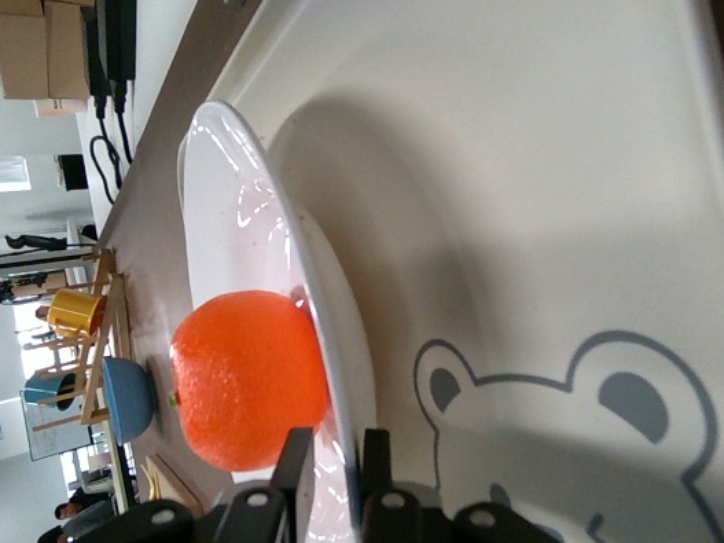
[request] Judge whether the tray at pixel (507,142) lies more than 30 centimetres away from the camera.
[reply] no
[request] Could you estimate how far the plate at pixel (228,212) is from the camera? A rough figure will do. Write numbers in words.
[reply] twenty-eight centimetres
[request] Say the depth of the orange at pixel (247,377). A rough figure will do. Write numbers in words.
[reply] twenty centimetres
